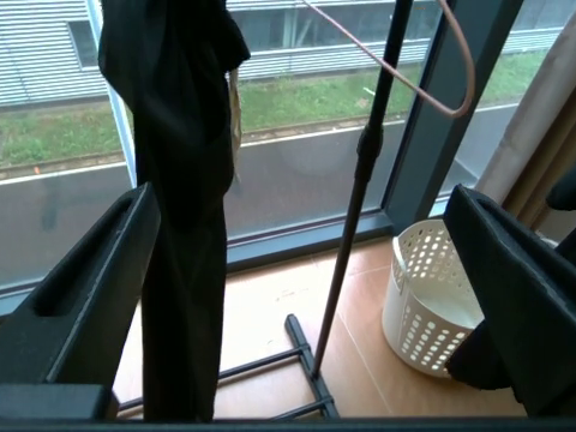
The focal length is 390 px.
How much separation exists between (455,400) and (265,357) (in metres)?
0.454

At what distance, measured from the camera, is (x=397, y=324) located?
0.956 metres

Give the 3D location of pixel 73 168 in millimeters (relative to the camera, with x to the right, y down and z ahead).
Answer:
(-536, -119, 965)

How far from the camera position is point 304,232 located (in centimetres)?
128.3

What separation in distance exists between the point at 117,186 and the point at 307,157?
56.1cm

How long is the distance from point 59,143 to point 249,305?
2.047ft

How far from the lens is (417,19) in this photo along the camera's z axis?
41.12 inches

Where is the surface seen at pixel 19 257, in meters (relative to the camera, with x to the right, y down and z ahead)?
(-0.741, 0.114, 1.057)

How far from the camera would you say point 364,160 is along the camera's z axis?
0.550m

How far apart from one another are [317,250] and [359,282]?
0.590 ft

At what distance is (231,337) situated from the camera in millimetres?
1000

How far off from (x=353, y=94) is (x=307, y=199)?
36.9 cm

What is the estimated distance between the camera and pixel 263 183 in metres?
1.215

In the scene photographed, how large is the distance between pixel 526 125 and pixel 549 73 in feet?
0.388

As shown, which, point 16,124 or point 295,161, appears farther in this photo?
point 295,161

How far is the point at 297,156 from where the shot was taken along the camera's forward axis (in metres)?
1.204

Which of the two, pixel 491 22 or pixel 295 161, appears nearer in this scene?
pixel 491 22

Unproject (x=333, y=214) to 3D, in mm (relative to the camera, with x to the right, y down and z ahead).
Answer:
(154, -6, 1369)

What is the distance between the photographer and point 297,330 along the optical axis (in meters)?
1.002

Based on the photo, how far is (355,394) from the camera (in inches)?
35.73
